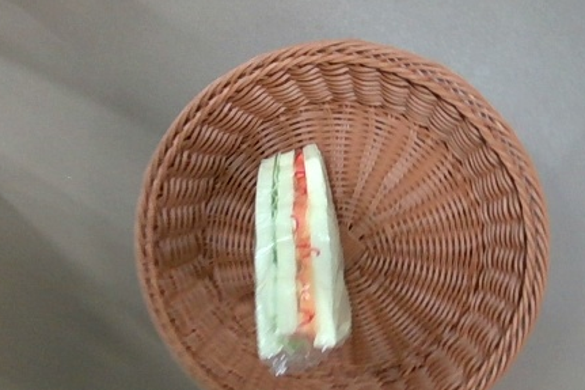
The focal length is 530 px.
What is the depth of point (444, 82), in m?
0.337
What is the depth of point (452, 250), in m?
0.405
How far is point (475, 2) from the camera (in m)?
0.374
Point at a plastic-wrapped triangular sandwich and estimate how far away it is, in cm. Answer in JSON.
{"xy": [303, 300], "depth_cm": 32.2}
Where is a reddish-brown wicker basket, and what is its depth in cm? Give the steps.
Location: (439, 195)
Endpoints: (137, 241), (547, 241)
Span in pixels = 547 - 137 = 410 px
Real span ≈ 28.9 cm
Distance from the camera = focal length × real span / span in pixels = 530 × 28.9 / 410 = 37.4 cm
